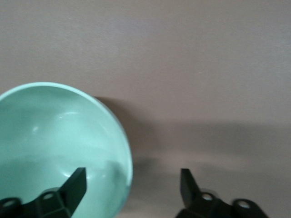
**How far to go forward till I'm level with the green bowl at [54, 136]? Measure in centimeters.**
3.5 cm

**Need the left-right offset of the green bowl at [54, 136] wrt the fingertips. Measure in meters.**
0.091 m left

